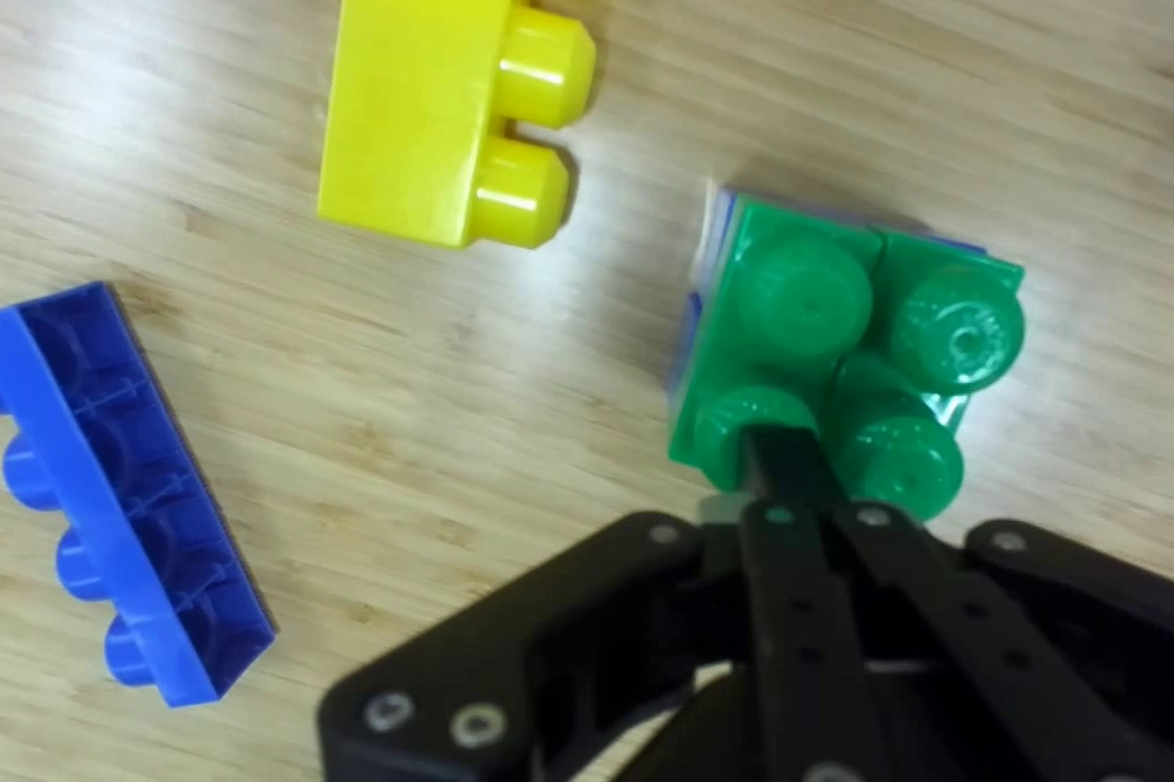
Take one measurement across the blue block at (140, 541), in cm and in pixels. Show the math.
Physical span ≈ 12.6 cm
Endpoints: (12, 306), (223, 694)
Apparent span = √((223 − 12)² + (694 − 306)²) = 442 px
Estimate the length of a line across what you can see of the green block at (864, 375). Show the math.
Physical span ≈ 6.2 cm
Endpoints: (697, 330), (966, 403)
Apparent span = √((966 − 697)² + (403 − 330)²) = 279 px
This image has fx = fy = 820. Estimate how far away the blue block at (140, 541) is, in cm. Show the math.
Depth = focal length × physical span / apparent span = 820 × 12.6 / 442 = 23.4 cm
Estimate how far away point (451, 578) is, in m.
0.273
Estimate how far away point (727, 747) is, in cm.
8.4
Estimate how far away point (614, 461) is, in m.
0.259
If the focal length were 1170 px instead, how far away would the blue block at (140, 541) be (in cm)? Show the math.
Depth = focal length × physical span / apparent span = 1170 × 12.6 / 442 = 33.4 cm
